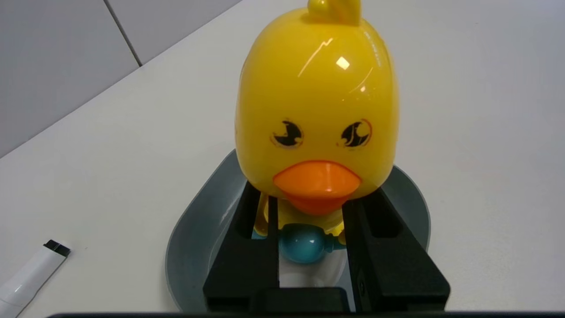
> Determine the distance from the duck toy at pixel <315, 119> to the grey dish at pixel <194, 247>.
5.3 inches
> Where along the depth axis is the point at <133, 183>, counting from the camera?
8.9 inches
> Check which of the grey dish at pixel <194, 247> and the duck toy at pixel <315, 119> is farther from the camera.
the grey dish
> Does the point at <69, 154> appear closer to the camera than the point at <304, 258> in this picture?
no
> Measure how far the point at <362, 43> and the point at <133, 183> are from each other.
8.3 inches
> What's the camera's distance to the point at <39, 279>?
6.9 inches
